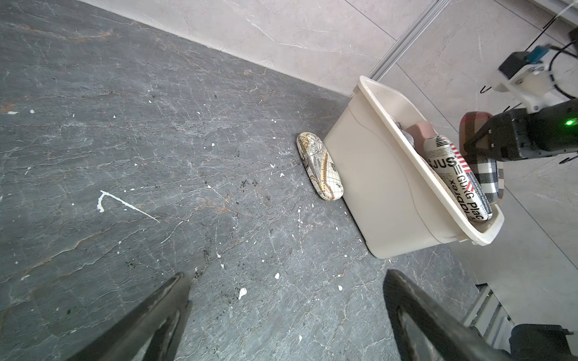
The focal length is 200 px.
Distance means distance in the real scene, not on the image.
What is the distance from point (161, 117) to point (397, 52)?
788 millimetres

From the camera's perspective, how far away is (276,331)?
0.793ft

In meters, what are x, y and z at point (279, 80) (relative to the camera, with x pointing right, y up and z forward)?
(-0.025, 0.250, 0.585)

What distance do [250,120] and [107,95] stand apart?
0.23m

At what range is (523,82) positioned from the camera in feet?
0.97

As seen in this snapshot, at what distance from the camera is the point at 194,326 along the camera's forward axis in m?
0.21

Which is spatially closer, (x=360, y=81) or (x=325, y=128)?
(x=360, y=81)

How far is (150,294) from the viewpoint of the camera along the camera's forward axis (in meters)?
0.20

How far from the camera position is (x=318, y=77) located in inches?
28.60

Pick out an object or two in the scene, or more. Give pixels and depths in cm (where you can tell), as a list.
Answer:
- plaid glasses case (486, 174)
- map-print case (320, 170): 40.5 cm

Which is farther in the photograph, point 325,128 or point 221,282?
point 325,128

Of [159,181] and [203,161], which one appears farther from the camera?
[203,161]

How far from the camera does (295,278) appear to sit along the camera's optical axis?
290 millimetres

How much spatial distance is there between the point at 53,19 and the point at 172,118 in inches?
8.91

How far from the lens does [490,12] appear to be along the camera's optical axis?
54.5cm

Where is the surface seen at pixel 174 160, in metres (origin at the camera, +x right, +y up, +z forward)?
(-0.165, 0.016, 0.291)

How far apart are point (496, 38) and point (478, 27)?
5.9cm

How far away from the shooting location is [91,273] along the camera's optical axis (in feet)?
0.62
